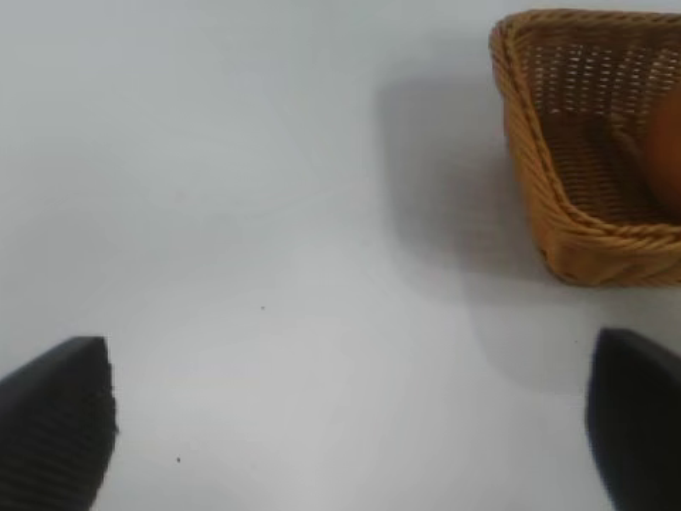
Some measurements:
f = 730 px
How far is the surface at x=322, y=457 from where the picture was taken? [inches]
14.8 in

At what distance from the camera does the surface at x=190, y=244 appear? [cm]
45.0 cm

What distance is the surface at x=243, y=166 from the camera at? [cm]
49.1 cm

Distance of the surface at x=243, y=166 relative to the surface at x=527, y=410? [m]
0.238 m

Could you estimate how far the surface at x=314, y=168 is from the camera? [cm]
49.5 cm

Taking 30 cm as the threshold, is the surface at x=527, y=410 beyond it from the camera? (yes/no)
yes

